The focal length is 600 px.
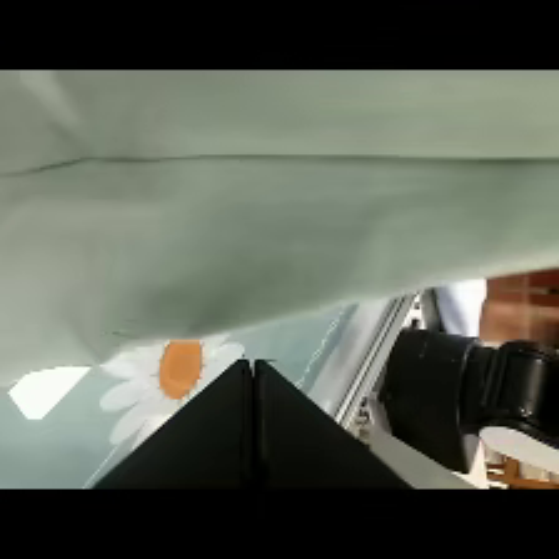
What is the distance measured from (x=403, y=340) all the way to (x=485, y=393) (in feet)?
0.35

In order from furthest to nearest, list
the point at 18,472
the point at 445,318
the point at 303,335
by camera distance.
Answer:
1. the point at 445,318
2. the point at 303,335
3. the point at 18,472

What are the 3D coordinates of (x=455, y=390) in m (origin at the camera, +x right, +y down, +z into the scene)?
(0.171, 0.089, 0.525)

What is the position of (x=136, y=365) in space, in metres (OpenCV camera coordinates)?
(-0.066, 0.040, 0.317)

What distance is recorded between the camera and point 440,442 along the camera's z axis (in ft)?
1.76

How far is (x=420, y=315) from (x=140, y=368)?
1.328ft

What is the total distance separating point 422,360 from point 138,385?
32.2 cm

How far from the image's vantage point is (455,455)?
528mm

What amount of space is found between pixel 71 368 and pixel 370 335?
354 mm

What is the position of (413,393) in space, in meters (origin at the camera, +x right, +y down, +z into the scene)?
(0.140, 0.095, 0.550)

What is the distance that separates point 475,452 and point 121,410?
36.4cm

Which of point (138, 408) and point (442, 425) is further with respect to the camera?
point (442, 425)

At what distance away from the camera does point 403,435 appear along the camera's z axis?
561mm

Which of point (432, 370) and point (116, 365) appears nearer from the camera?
point (116, 365)

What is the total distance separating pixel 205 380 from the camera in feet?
1.21

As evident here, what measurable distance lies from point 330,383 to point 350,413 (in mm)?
36

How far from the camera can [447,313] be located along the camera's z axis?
2.267 ft

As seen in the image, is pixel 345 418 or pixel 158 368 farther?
pixel 345 418

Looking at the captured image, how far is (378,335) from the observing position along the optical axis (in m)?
0.59

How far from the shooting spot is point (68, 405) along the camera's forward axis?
0.28m

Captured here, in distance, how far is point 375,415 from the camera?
548 millimetres

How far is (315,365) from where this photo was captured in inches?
19.32

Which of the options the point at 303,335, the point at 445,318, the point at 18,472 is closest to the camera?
the point at 18,472
